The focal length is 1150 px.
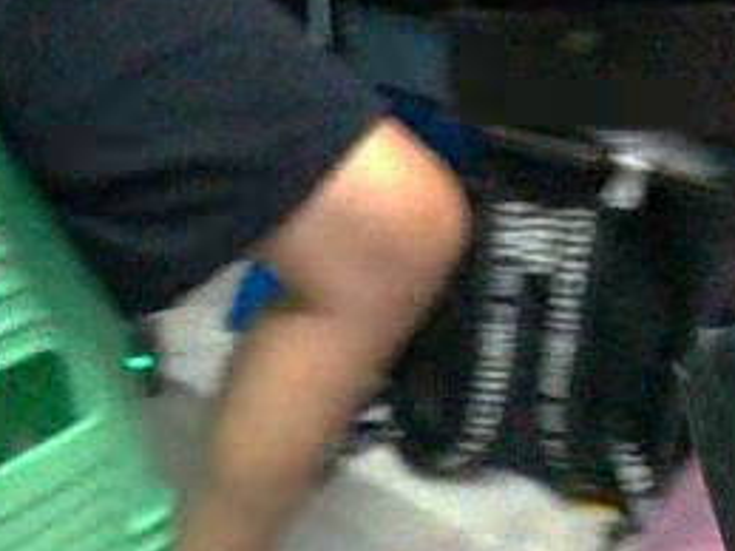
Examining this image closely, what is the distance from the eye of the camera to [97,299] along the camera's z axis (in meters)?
0.861

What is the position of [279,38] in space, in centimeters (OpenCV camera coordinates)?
(-6.0, -15.8, 77.4)

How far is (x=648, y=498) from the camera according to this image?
119.8cm

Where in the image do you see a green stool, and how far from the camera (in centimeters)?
[18, 478], 84.3 centimeters

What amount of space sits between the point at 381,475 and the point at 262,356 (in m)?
0.463

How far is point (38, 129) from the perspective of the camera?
2.381 feet

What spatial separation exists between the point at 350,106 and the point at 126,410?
0.318 m

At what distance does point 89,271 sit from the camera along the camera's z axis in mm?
820

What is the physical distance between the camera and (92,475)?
902 mm

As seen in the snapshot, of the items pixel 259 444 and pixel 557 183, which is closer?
pixel 259 444

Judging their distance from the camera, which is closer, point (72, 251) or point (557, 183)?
point (72, 251)

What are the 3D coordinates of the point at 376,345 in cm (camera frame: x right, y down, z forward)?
(0.4, 5.1, 85.1)

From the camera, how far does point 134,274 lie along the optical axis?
790 millimetres

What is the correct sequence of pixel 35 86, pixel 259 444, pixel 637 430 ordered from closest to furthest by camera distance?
pixel 35 86 < pixel 259 444 < pixel 637 430

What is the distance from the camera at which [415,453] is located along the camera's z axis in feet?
4.146

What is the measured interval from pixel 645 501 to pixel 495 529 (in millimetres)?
152

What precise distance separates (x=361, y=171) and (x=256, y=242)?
0.086 metres

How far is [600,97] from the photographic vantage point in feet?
3.506
